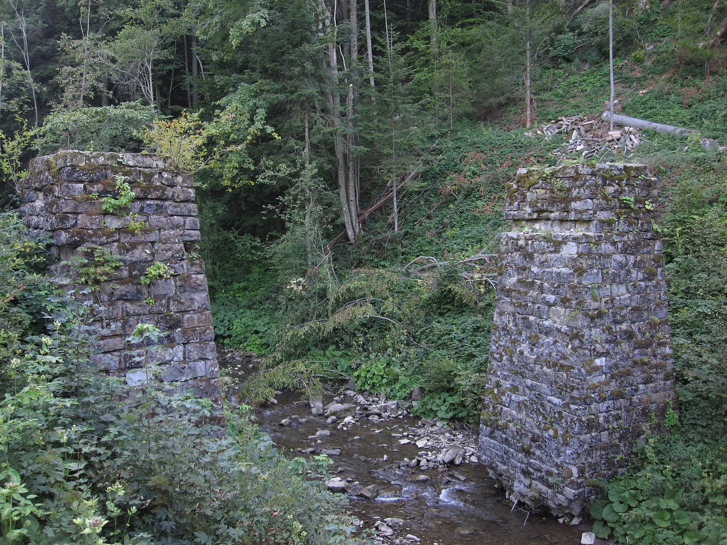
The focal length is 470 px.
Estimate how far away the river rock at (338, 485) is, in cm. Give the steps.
Endpoints: (326, 484), (348, 484)
True size: about 29.6 cm
Size in the image = 348 - 326 = 22 px
Distance = focal length * true size / size in the image = 470 * 29.6 / 22 = 632.4 cm
